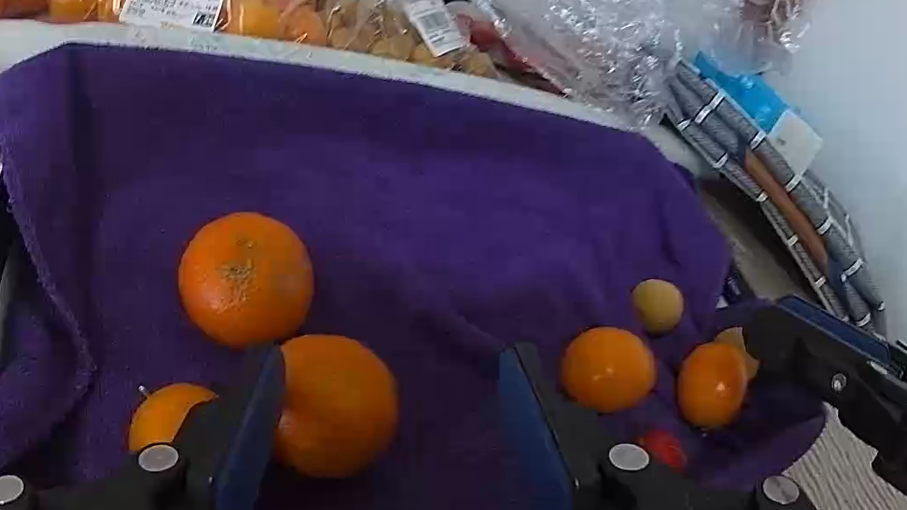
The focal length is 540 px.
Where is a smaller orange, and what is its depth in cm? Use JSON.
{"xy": [165, 415], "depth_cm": 11.1}
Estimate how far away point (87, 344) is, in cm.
13.6
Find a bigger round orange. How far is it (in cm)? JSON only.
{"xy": [245, 277], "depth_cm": 14.7}
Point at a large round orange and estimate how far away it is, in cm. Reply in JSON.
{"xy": [336, 404], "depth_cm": 12.9}
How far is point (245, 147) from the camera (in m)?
0.219
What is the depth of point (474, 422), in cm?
16.6
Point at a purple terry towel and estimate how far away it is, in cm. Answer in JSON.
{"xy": [403, 206], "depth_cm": 23.0}
